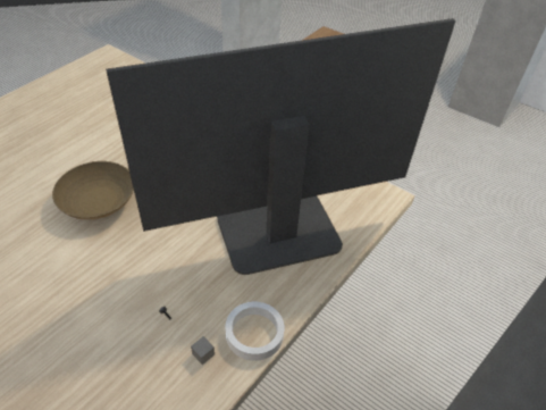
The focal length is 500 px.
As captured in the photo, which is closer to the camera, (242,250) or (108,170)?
(242,250)

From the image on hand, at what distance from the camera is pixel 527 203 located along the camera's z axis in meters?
2.092

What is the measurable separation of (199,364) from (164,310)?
0.377 ft

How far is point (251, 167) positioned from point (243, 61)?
0.199 m

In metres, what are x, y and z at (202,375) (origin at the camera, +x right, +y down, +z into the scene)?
(-0.112, 0.270, 0.777)

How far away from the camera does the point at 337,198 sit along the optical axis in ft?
3.499

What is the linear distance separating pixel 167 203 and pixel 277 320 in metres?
0.270

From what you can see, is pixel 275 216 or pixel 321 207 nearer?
pixel 275 216

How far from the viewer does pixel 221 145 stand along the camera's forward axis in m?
0.786

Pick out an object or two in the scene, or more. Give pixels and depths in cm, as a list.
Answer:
- monitor (258,134): 79.4 cm
- cube (202,350): 77.8 cm
- bowl (93,190): 105.0 cm

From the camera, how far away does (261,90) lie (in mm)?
737

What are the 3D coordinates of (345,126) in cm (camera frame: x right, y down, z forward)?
(12.1, -13.1, 84.2)

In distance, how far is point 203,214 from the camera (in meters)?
0.882

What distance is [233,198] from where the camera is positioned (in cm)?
87.7

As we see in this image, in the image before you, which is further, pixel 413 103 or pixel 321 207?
pixel 321 207

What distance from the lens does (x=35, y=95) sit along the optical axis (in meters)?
1.292

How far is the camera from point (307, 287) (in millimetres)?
903

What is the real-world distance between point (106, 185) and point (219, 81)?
477 millimetres
